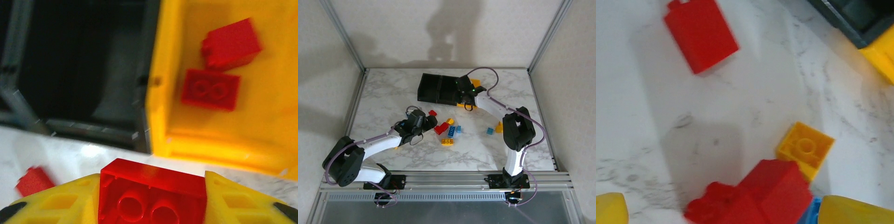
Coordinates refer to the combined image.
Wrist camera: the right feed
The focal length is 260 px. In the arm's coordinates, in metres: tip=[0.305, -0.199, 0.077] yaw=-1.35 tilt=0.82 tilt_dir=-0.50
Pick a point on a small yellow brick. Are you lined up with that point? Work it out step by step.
Small yellow brick: pixel (806, 149)
Spot straight below the gripper: (655, 183)
Error right in the image ≈ 0.109 m
Error up in the image ≈ 0.020 m
Image right, in the arm's axes = (cos(yaw), sin(yaw)) = (cos(-1.35), sin(-1.35)) = (0.219, -0.976)
Image up, in the arm's axes = (-sin(yaw), cos(yaw)) = (0.976, 0.219)
Move = error right × image right + error up × image up = 0.109 × (0.219, -0.976) + 0.020 × (0.976, 0.219) = (0.043, -0.102) m
New position = tip + move = (0.305, -0.199) + (0.043, -0.102) = (0.348, -0.301) m
Length of the move = √(0.043² + (-0.102)²) = 0.111 m
Lined up (within 0.02 m)? 0.111 ≥ 0.02, so no
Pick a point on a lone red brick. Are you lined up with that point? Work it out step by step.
Lone red brick: pixel (702, 30)
Spot straight below the gripper: (655, 183)
Error right in the image ≈ 0.020 m
Error up in the image ≈ 0.089 m
Image right, in the arm's axes = (cos(yaw), sin(yaw)) = (cos(-1.35), sin(-1.35)) = (0.219, -0.976)
Image up, in the arm's axes = (-sin(yaw), cos(yaw)) = (0.976, 0.219)
Move = error right × image right + error up × image up = 0.020 × (0.219, -0.976) + 0.089 × (0.976, 0.219) = (0.091, 0.000) m
New position = tip + move = (0.305, -0.199) + (0.091, 0.000) = (0.396, -0.199) m
Length of the move = √(0.091² + 0.000²) = 0.091 m
Lined up (within 0.02 m)? 0.091 ≥ 0.02, so no
